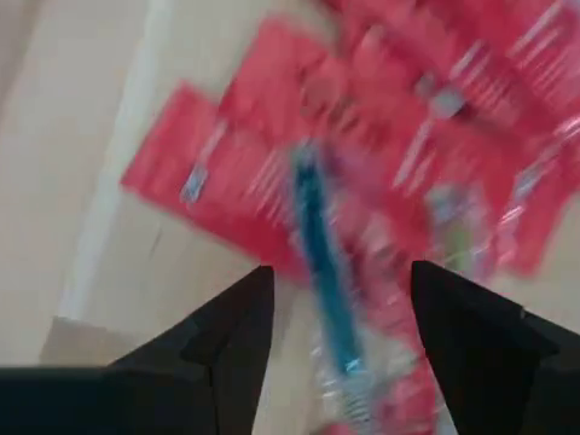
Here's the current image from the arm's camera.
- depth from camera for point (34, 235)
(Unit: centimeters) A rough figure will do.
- 15 centimeters
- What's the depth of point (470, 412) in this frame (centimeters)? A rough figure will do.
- 7 centimeters
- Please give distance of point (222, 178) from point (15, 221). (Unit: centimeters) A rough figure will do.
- 8 centimeters
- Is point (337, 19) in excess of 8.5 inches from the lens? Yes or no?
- no
